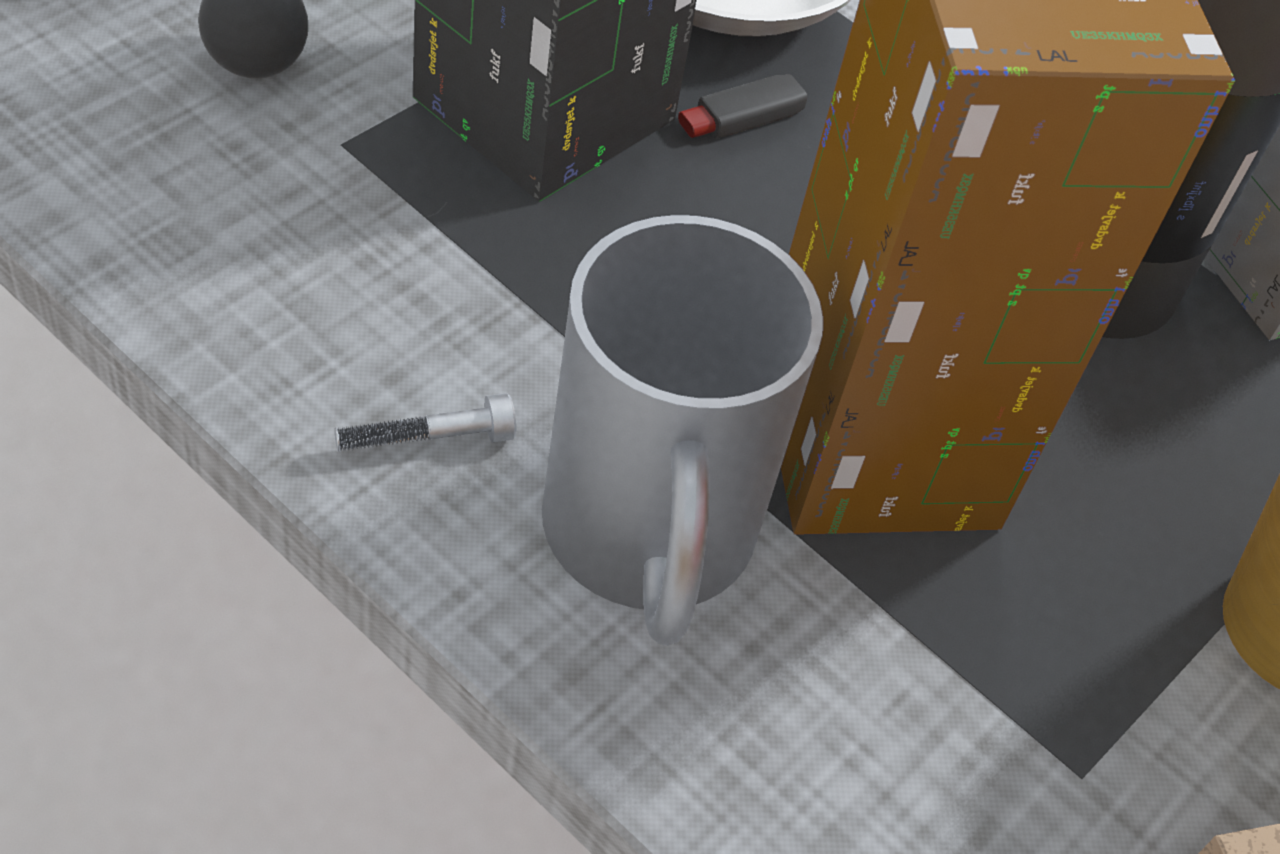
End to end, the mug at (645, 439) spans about 12.0 centimeters.
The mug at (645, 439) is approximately 6.5 centimeters in width.
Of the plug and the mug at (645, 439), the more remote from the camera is the plug.
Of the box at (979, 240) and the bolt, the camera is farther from the bolt.
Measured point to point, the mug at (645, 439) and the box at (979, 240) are 10.1 centimeters apart.
